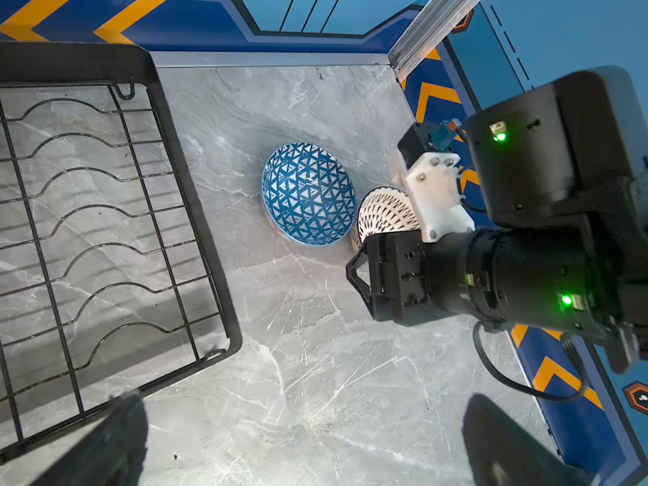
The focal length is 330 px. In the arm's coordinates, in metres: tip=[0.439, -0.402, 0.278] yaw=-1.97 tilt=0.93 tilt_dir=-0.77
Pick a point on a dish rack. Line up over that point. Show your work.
Dish rack: pixel (196, 194)
Spot straight below the gripper: (184, 383)
Gap right in the image ≈ -0.018 m (measured in the arm's xy plane; from this camera angle, the point appears right of the landing spot)
Gap up in the image ≈ 0.148 m
Image right, in the arm's axes = (cos(yaw), sin(yaw)) = (cos(-1.97), sin(-1.97)) = (-0.389, -0.921)
Image up, in the arm's axes = (-sin(yaw), cos(yaw)) = (0.921, -0.389)
Move = gap right × image right + gap up × image up = -0.018 × (-0.389, -0.921) + 0.148 × (0.921, -0.389) = (0.143, -0.041) m
New position = tip + move = (0.439, -0.402) + (0.143, -0.041) = (0.582, -0.443) m
Distance to move = √(0.143² + (-0.041)²) = 0.149 m
Lined up to begin with (within 0.02 m)? 0.149 ≥ 0.02, so no
